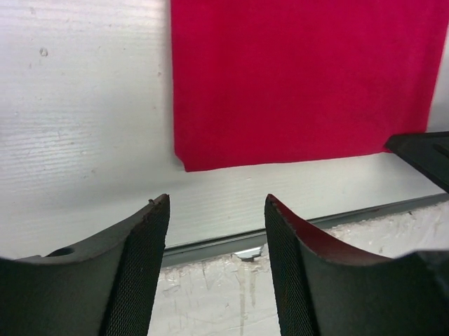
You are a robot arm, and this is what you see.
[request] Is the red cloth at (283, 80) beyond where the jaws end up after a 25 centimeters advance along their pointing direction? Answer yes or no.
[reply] no
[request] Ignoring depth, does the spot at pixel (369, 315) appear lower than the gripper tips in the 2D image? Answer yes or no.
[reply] Yes.
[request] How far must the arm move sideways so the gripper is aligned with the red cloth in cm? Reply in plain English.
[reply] Roughly 4.8 centimeters right.
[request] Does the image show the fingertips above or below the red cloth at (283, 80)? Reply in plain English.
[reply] The fingertips appear below the red cloth at (283, 80) in the image.
